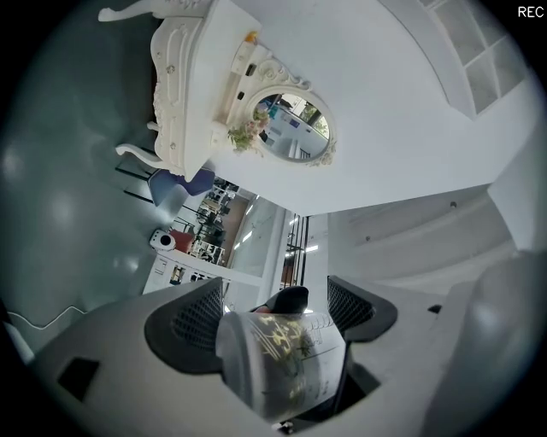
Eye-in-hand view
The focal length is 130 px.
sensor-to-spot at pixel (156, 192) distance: 0.87 metres
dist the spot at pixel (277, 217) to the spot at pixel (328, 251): 2.49 metres
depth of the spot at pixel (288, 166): 1.01 metres
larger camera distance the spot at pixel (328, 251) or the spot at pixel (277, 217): the spot at pixel (328, 251)
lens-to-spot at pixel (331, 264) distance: 4.49 metres
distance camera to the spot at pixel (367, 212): 4.26 metres
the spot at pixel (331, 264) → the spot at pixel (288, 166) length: 4.58 metres
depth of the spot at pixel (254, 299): 2.83 metres
